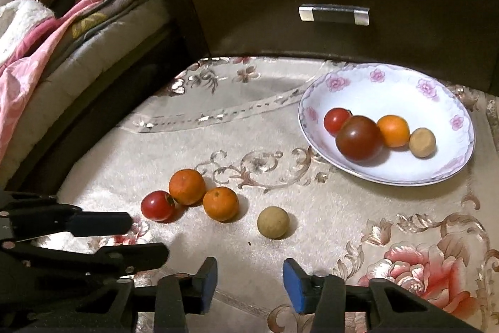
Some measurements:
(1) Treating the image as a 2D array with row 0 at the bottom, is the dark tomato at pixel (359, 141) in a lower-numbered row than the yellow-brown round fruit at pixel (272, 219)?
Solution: no
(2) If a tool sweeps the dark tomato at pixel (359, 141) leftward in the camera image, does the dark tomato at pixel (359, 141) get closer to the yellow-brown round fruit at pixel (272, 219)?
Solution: yes
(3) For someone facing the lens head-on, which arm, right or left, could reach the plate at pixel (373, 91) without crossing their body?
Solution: left
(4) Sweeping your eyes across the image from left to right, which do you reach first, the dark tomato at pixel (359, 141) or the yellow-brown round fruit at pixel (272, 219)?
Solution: the yellow-brown round fruit
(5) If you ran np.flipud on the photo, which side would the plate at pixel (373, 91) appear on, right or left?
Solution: right
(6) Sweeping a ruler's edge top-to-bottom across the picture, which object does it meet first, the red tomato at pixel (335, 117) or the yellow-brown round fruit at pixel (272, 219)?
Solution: the red tomato
